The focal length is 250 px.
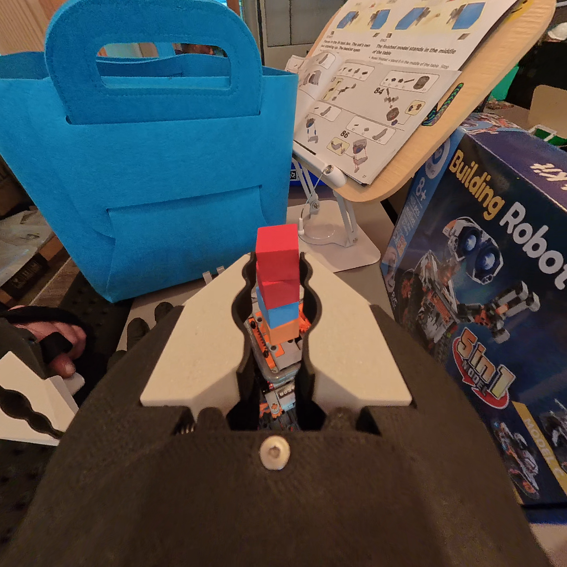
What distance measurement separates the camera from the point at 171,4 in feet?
0.61

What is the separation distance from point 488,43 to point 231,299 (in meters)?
0.34

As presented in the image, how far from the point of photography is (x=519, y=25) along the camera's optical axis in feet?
0.72

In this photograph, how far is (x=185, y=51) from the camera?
4.766ft

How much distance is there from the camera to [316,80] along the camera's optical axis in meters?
0.37

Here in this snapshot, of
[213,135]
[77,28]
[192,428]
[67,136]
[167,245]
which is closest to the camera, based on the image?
[192,428]

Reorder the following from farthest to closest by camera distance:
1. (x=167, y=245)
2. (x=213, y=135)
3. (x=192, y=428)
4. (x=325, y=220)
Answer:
(x=325, y=220)
(x=167, y=245)
(x=213, y=135)
(x=192, y=428)

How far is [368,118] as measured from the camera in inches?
11.71

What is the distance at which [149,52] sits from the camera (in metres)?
3.61

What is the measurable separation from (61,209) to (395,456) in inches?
14.27

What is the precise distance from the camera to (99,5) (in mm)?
168

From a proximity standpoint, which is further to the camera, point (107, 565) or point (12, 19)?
point (12, 19)

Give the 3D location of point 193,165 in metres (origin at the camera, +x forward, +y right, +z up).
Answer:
(0.283, -0.104, 0.136)

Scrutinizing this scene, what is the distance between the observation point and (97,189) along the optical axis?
0.26m

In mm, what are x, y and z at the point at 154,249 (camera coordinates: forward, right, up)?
(324, -169, 45)

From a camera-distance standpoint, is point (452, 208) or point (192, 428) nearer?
point (192, 428)

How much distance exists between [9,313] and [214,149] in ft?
0.90

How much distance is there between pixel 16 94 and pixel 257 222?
25.7 cm

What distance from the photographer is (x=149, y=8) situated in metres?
0.18

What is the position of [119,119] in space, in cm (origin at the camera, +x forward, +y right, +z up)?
(23.2, -15.6, 15.6)

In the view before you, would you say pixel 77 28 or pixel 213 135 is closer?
pixel 77 28

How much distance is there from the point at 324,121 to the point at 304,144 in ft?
0.13

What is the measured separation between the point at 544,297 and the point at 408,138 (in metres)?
0.19
